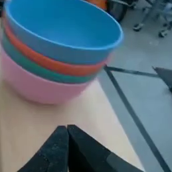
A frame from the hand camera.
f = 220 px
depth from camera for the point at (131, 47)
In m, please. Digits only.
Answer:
3.082
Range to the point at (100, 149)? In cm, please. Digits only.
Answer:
7.7
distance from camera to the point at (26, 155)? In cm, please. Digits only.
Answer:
24.1
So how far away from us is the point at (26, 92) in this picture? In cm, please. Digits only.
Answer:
27.2
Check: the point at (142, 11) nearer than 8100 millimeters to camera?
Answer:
yes
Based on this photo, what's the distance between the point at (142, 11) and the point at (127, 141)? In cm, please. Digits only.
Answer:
455.7
